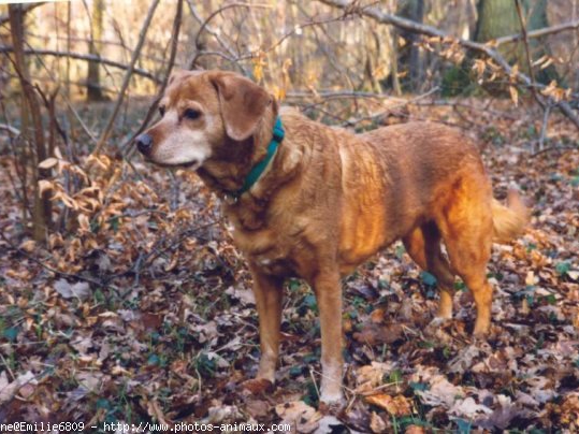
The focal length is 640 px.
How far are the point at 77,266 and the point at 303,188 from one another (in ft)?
7.09

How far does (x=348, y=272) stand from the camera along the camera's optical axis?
3621mm

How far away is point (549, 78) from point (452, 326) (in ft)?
25.3

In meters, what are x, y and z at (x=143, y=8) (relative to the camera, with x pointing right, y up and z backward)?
(-1.22, 1.75, -5.35)

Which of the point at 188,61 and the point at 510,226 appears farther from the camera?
the point at 188,61

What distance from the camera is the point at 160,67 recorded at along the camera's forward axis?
18.9 feet

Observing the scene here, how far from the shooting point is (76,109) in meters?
6.48

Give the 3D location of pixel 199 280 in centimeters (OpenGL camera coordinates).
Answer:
(-67, -48, -476)

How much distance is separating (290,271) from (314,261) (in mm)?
158

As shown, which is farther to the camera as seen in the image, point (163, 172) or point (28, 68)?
point (163, 172)

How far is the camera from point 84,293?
4.54m

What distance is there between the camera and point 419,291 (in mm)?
4826

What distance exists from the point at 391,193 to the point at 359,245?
0.39 meters

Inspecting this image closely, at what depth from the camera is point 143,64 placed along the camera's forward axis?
5.84m

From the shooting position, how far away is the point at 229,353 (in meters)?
3.85

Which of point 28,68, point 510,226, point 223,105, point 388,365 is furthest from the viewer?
point 28,68

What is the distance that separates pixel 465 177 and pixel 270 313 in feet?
4.98

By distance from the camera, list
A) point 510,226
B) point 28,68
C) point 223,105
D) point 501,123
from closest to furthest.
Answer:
point 223,105 → point 510,226 → point 28,68 → point 501,123

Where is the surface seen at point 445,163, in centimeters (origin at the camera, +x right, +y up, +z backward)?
(96, 33, -393)

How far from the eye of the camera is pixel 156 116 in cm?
639

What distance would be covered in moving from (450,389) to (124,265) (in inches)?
106

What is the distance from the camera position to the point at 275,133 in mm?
3126

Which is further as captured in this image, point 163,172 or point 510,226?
point 163,172
